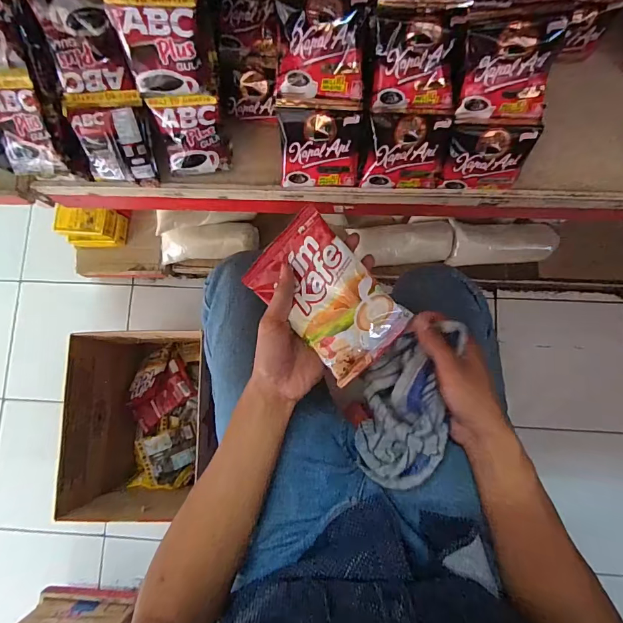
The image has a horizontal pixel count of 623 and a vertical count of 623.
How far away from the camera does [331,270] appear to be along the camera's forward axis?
394 mm

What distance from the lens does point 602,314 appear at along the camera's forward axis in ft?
3.00

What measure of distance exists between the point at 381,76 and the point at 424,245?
48.8cm

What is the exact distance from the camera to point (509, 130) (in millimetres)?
408

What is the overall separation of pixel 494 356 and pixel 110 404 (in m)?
0.72

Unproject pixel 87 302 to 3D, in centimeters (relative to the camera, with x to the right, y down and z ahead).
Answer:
(-76.5, -3.1, 134.9)

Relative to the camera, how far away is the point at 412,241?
0.85 metres

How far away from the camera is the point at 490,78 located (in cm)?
38.5

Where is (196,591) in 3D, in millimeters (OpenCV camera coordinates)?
(-101, 246, 347)

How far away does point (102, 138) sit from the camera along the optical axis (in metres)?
0.44

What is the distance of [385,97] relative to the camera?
1.356 feet

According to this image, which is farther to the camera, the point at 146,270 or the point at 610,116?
the point at 146,270

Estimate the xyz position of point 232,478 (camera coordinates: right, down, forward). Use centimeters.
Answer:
(-7.5, 16.0, 37.8)

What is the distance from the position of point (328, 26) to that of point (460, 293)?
348 millimetres

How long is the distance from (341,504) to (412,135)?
40.6cm

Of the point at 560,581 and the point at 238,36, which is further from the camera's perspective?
the point at 238,36

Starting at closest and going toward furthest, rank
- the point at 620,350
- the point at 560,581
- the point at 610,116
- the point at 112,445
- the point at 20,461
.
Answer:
the point at 560,581, the point at 610,116, the point at 112,445, the point at 620,350, the point at 20,461

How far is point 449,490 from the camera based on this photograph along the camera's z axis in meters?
0.42

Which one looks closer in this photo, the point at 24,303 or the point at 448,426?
the point at 448,426

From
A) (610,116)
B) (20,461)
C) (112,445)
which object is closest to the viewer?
(610,116)

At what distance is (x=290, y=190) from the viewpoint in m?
0.47

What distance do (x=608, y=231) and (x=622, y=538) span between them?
2.191ft

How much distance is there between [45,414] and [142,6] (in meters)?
1.10
